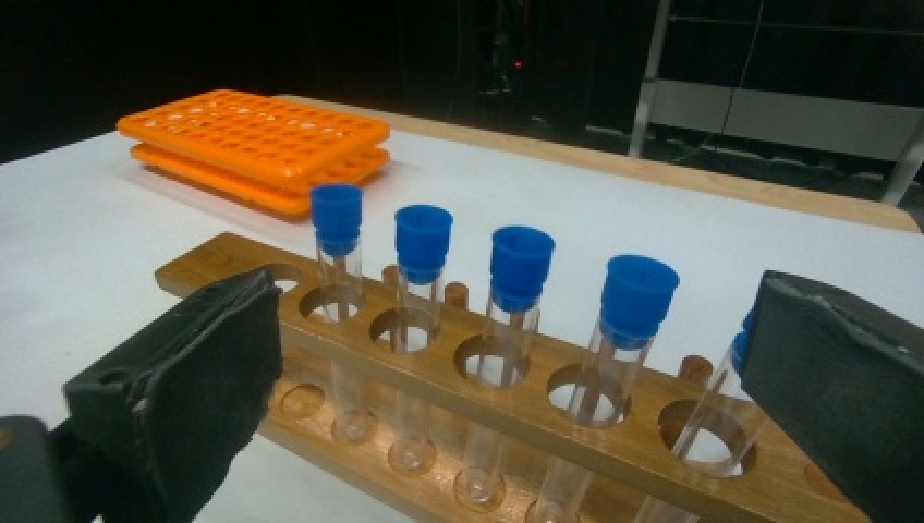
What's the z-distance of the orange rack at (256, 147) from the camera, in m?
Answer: Looks like 0.387 m.
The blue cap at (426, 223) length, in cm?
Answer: Around 2.2 cm, longest side.
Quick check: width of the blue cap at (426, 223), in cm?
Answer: 1.5 cm
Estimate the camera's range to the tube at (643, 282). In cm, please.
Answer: Somewhere near 10.7 cm.
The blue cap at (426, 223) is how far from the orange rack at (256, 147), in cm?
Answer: Looks like 30.8 cm.
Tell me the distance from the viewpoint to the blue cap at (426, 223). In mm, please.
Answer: 136 mm from the camera.
